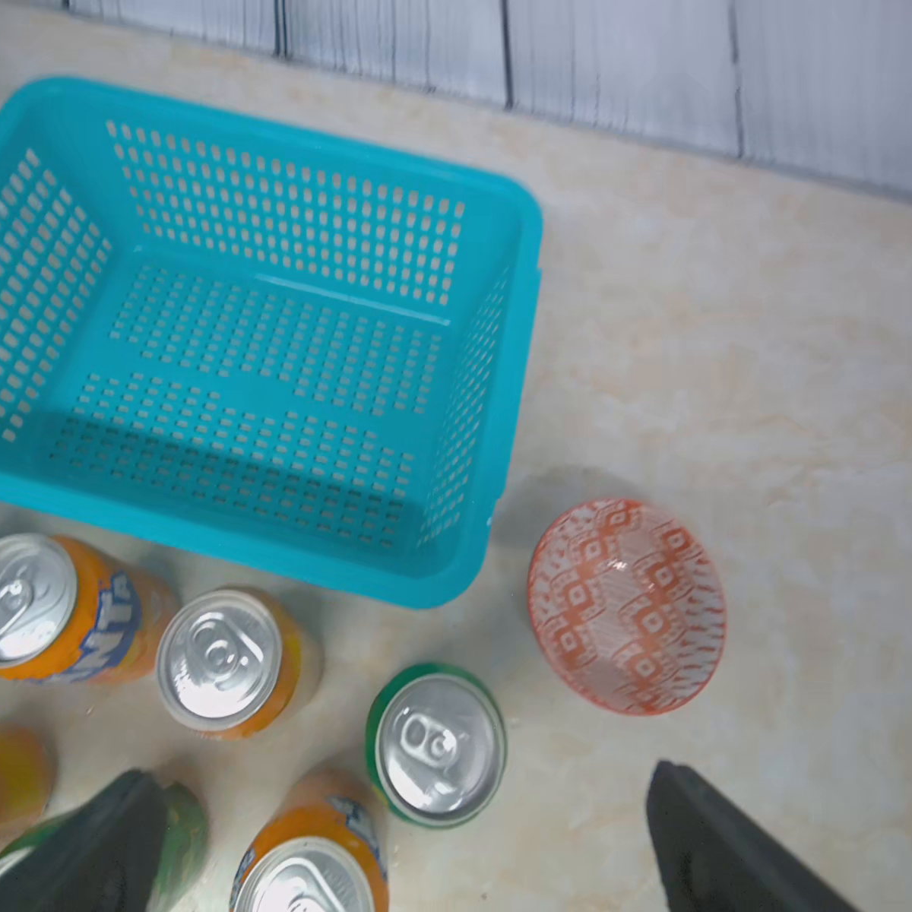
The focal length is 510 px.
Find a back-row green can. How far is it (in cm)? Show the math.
Pixel: (435, 746)
Endpoints: (366, 745), (505, 745)
Apparent size = 505 - 366 = 139 px
Physical size ≈ 5.9 cm
Depth = focal length * physical size / apparent size = 510 * 5.9 / 139 = 21.6 cm
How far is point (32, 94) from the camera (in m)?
0.32
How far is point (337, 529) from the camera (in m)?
0.35
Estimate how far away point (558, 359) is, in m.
0.40
